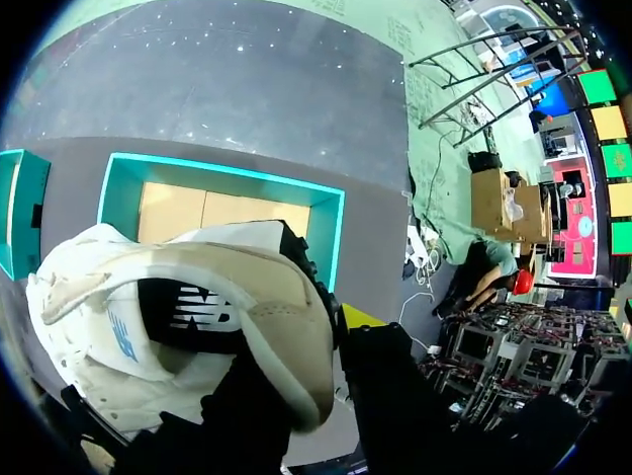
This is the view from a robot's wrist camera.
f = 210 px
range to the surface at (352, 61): 4 feet
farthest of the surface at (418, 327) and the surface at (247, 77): The surface at (418, 327)
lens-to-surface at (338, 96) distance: 4 feet
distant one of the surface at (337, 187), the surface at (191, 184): The surface at (337, 187)
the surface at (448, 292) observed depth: 6 feet
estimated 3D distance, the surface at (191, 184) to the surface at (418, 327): 6 feet
